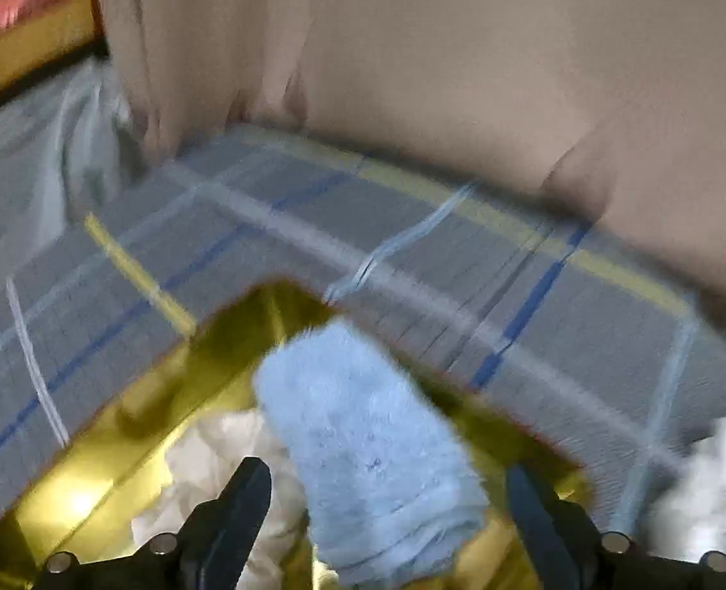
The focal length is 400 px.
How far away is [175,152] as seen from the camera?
1.587 feet

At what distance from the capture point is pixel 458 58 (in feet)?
0.84

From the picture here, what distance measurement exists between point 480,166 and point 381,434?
252 millimetres

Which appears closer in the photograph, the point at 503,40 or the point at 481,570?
the point at 481,570

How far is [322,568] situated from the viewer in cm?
13.2

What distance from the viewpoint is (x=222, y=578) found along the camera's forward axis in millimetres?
67

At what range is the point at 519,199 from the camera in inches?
12.34

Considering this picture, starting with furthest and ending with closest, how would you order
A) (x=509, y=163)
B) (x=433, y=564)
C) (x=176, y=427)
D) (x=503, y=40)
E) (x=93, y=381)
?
1. (x=509, y=163)
2. (x=503, y=40)
3. (x=93, y=381)
4. (x=176, y=427)
5. (x=433, y=564)

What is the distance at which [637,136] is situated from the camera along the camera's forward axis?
21.3 centimetres

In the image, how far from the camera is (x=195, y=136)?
48.2 cm

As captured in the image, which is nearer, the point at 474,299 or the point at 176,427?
the point at 176,427

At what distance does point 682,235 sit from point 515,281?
0.472 ft

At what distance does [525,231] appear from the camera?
0.945 feet

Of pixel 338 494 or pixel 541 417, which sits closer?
pixel 338 494

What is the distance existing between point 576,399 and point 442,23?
27.5 cm

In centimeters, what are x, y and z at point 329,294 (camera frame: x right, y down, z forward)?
(-2.1, 0.0, 24.6)

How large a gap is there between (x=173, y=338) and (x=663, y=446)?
0.30 m

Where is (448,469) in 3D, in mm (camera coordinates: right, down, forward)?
(31, 64, 133)

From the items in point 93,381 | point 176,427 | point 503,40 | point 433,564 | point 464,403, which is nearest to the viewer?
point 433,564

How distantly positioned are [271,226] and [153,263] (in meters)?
0.10

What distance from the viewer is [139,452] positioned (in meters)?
0.16

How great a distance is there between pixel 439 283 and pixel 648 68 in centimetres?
21.6

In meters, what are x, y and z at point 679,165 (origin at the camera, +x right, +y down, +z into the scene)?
(0.216, -0.103, 0.201)
